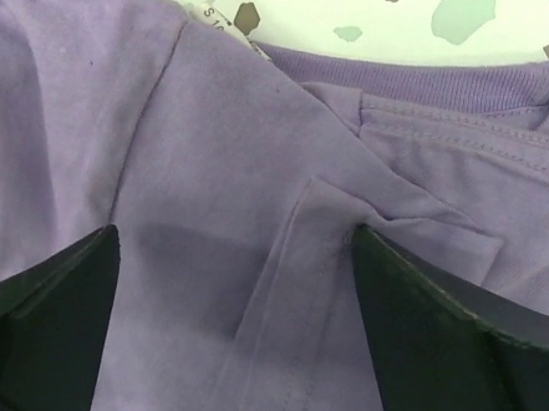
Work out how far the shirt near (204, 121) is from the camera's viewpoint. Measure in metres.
0.144 m
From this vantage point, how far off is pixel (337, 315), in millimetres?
150 mm
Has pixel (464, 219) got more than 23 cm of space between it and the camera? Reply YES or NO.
NO
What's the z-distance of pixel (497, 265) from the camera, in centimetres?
14.8 cm
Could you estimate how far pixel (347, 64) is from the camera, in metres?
0.153 m
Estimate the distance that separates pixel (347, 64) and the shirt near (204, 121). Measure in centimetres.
4.8 cm
